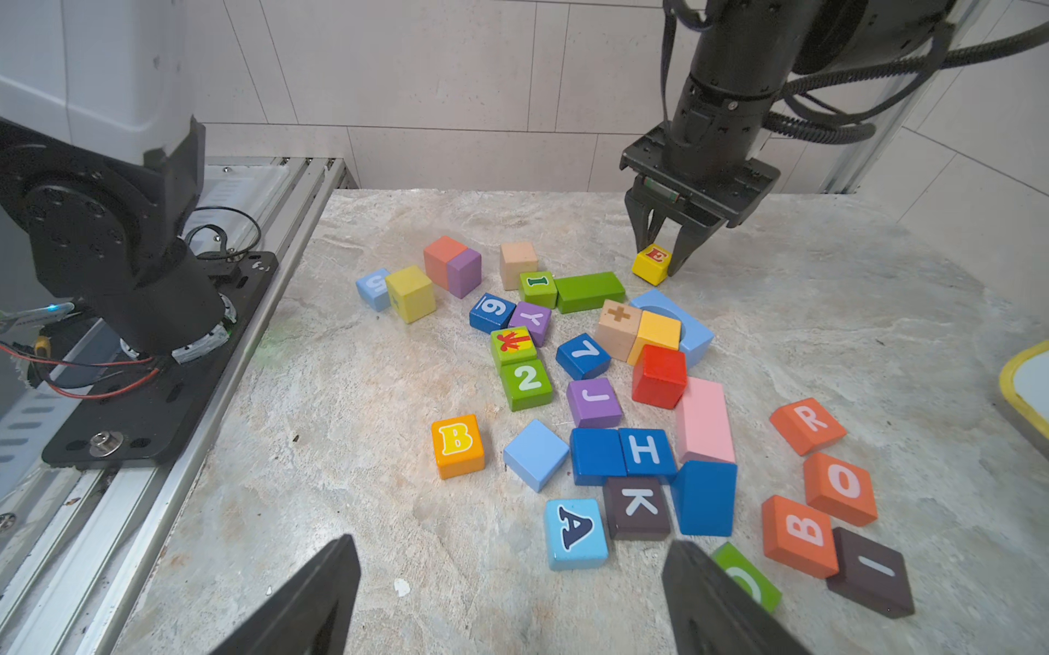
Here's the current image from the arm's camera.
Query: What gripper opening do I need for the blue block near (577, 547)?
Result: 3.1 cm or so.
Query: How far is the blue block near (577, 547) from the green block near (584, 292)?
Result: ~20.3 cm
Query: Which of the blue block near (577, 547) and the green block near (584, 292) is at the front, depth-wise?
Result: The blue block, it seems.
